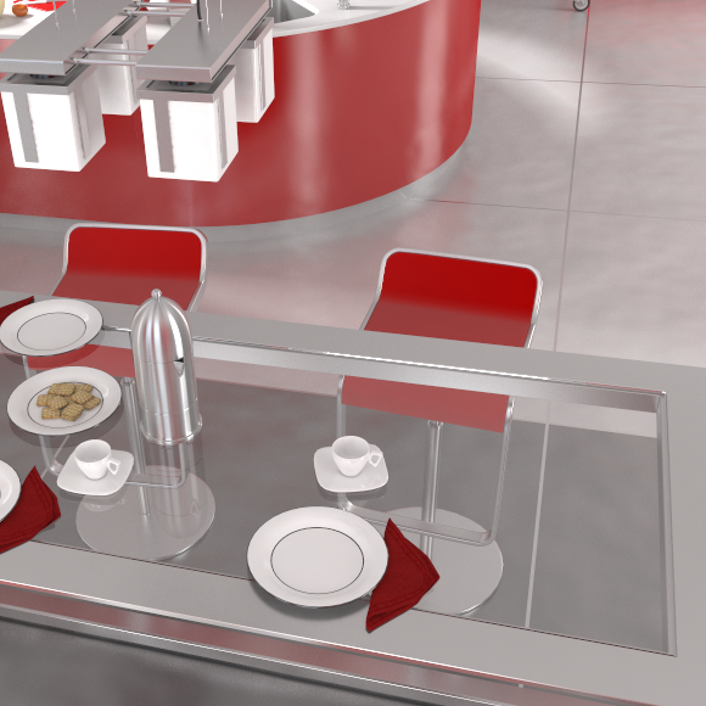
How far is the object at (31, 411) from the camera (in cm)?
201.9
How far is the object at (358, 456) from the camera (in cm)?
179.5
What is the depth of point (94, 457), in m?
1.806
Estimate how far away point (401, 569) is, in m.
1.608
